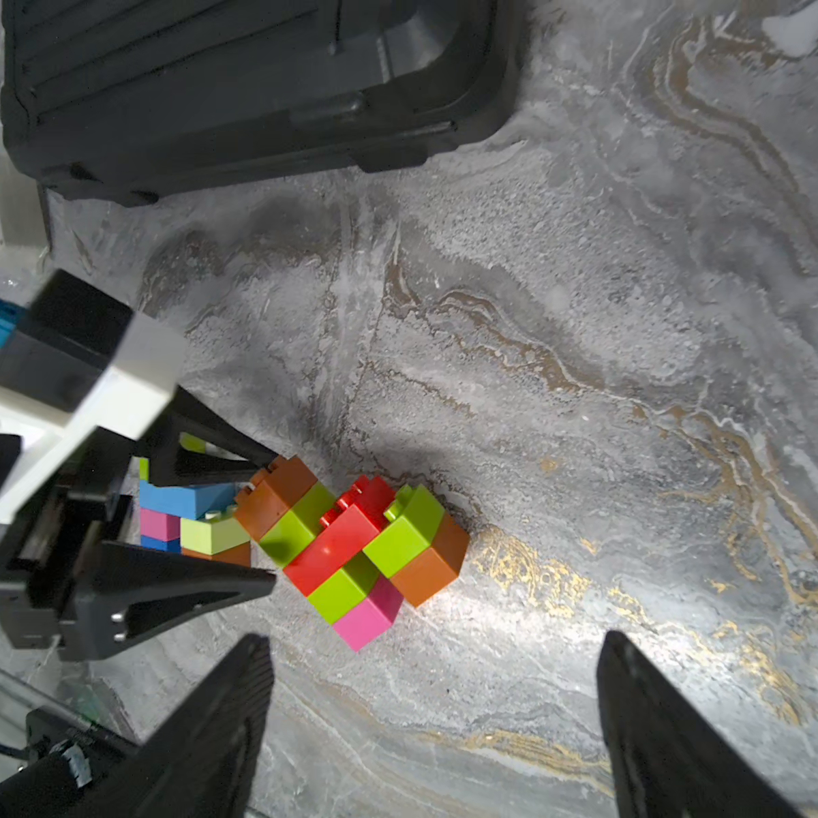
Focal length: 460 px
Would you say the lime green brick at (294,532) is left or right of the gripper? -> left
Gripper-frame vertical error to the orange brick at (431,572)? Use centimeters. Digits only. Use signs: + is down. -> 8
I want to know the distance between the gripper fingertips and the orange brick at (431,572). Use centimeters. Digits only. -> 13
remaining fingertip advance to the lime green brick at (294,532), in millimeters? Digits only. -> 118
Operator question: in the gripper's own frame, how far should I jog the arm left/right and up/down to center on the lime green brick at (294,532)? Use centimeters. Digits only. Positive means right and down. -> (-7, 7)
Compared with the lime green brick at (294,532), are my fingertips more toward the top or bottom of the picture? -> bottom
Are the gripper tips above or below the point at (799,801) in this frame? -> above
